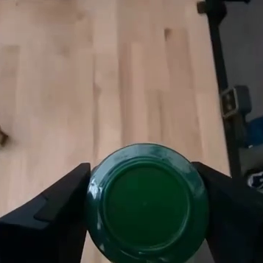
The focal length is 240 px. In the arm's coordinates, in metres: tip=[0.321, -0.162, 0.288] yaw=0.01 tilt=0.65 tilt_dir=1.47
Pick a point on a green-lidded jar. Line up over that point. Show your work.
Green-lidded jar: pixel (147, 202)
Spot straight below the gripper: (138, 176)
Gap right in the picture ≈ -0.001 m
Gap up in the picture ≈ -0.012 m
Picture right, in the arm's axes = (cos(yaw), sin(yaw)) = (cos(0.01), sin(0.01)) = (1.000, 0.010)
Picture up, in the arm's axes = (-sin(yaw), cos(yaw)) = (-0.010, 1.000)
Move = gap right × picture right + gap up × picture up = -0.001 × (1.000, 0.010) + (-0.012) × (-0.010, 1.000) = (-0.001, -0.012) m
New position = tip + move = (0.321, -0.162) + (-0.001, -0.012) = (0.320, -0.174) m
Distance to move = √((-0.001)² + (-0.012)²) = 0.012 m
Lined up already (within 0.02 m)? 0.012 < 0.02, so yes
